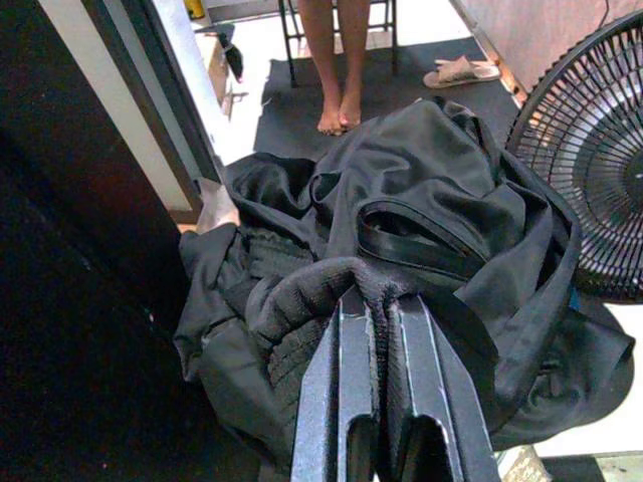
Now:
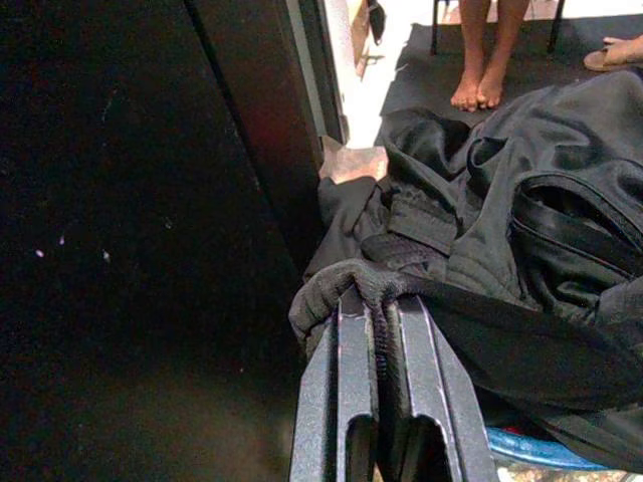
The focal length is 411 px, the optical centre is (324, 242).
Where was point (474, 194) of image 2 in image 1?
[324, 226]
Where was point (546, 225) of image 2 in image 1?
[384, 247]
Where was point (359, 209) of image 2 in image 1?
[219, 259]
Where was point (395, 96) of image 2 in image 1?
[265, 130]
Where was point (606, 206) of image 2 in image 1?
[427, 222]
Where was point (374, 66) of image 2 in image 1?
[240, 103]
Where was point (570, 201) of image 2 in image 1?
[400, 222]
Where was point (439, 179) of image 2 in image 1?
[288, 218]
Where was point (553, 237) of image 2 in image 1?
[391, 257]
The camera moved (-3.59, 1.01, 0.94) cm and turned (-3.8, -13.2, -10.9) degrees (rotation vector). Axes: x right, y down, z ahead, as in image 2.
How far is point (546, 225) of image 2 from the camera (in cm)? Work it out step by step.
Same point in image 1: (384, 247)
Lens distortion: small
Without the rotation = (384, 247) rotated by (3.8, 13.2, 10.9) degrees = (486, 241)
Parallax in x = 486 − 546 = -60 px
Pixels from centre = 486 − 324 = 162 px
Depth = (focal length × move right − pixels from centre × move ahead) / parallax = (411 × (-3.59) − 162 × 0.94) / (-60) = (-1475.49 − 152.28) / (-60) = -1627.77 / (-60) = 27.1 cm
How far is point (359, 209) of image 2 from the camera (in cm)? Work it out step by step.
Same point in image 1: (219, 259)
Lens distortion: small
Without the rotation = (219, 259) rotated by (3.8, 13.2, 10.9) degrees = (317, 221)
Parallax in x = 317 − 359 = -42 px
Pixels from centre = 317 − 324 = -7 px
Depth = (focal length × move right − pixels from centre × move ahead) / parallax = (411 × (-3.59) − (-7) × 0.94) / (-42) = (-1475.49 − (-6.58)) / (-42) = -1468.91 / (-42) = 35.0 cm
